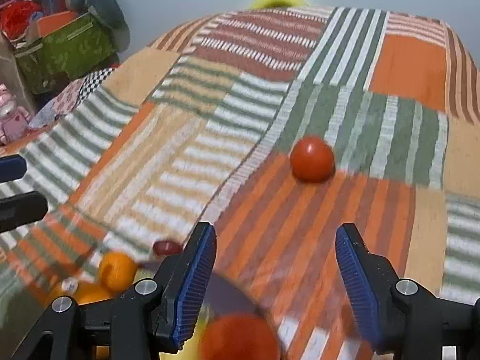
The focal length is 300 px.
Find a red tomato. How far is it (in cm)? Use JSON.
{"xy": [312, 160], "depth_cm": 29.9}
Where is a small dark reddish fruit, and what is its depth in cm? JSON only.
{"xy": [164, 246], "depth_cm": 23.7}
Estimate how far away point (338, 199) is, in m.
0.283
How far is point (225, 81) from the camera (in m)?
0.418
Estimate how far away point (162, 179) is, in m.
0.313
